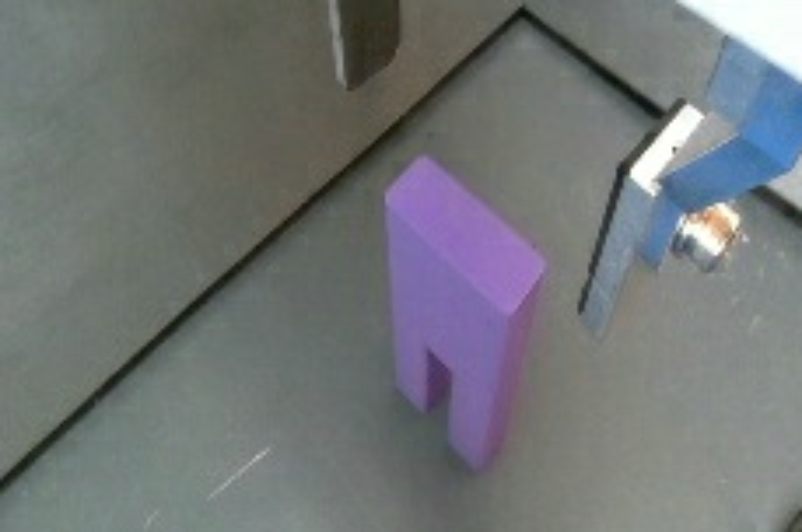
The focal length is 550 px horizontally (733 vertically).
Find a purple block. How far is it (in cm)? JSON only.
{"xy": [464, 288], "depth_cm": 17.3}
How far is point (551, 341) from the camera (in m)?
0.27
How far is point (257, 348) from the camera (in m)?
0.27
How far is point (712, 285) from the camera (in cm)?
29.1
